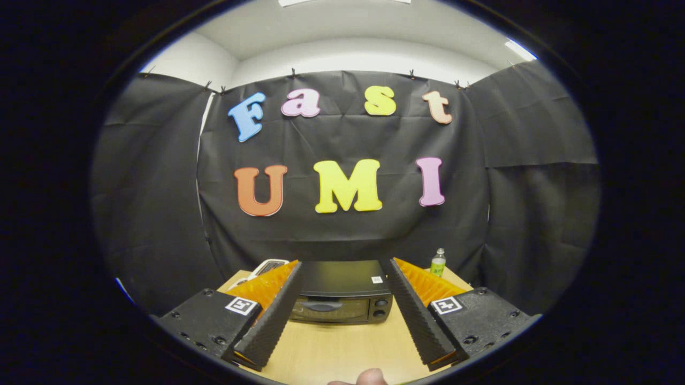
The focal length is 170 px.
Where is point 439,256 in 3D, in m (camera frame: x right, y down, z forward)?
(0.376, 0.290, 0.587)

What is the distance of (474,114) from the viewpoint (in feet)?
2.999

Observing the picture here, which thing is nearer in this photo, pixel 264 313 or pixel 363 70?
pixel 264 313

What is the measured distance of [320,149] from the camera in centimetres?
88.6

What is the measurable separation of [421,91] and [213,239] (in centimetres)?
181.1

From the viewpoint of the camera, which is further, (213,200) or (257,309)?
(213,200)

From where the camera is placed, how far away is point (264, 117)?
2.777ft

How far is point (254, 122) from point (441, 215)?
1.290m

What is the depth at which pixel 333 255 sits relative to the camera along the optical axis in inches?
34.02

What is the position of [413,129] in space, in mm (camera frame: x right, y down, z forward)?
(399, -453, 917)

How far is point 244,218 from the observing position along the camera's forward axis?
0.822 metres

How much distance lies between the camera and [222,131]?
0.806 m

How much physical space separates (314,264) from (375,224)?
426mm

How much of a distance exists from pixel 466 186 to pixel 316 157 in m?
0.942

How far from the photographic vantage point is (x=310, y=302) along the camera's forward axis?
0.390 metres

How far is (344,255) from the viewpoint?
86.7 centimetres

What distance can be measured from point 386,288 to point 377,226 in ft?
1.591

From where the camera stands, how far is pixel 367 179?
906 millimetres

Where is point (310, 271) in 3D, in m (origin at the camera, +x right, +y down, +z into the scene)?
(-0.128, 0.300, 0.526)

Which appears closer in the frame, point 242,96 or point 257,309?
point 257,309

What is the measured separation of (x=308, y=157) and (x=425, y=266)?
998 millimetres
